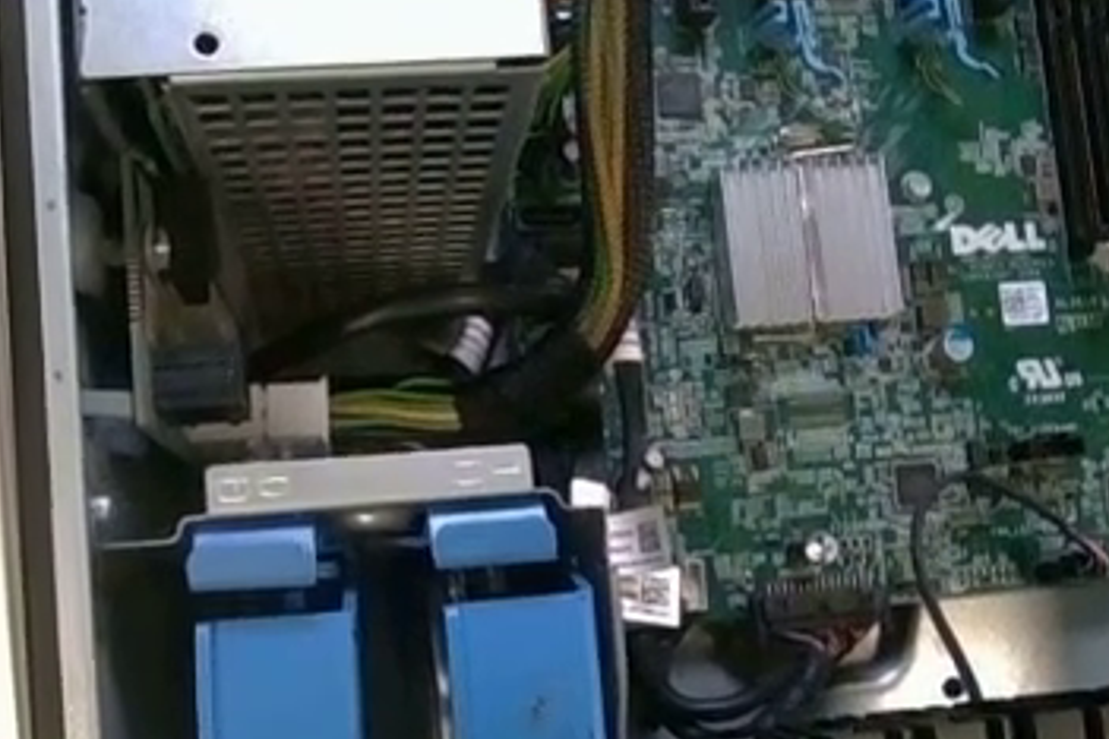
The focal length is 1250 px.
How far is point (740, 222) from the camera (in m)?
0.305
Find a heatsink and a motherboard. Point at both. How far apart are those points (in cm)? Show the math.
Heatsink: pixel (810, 238), depth ≈ 30.8 cm
Motherboard: pixel (1107, 219), depth ≈ 32.2 cm
Difference in the image plane ≈ 8.1 cm
Depth difference = 32.2 − 30.8 = 1.4 cm
Distance = √(difference in the image plane² + depth difference²) = √(8.1² + 1.4²) = 8.2 cm
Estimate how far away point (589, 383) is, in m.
0.242
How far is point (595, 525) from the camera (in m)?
0.171
